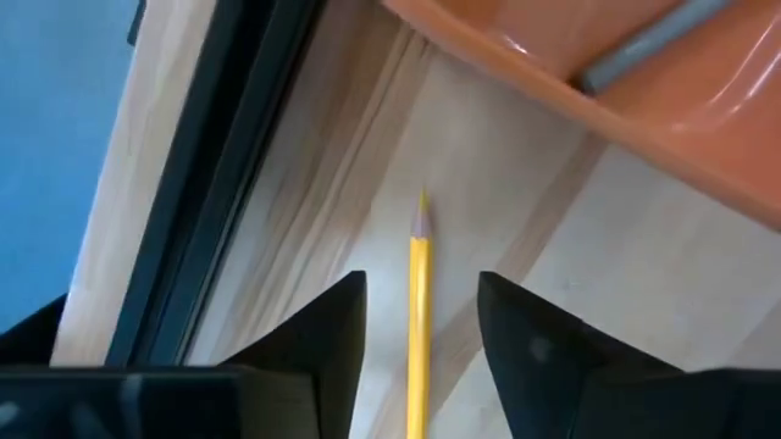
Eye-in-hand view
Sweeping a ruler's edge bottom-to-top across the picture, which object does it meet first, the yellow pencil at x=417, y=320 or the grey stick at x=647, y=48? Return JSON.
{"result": "the yellow pencil"}
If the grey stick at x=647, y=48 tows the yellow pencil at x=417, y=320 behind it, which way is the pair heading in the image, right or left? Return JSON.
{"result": "right"}
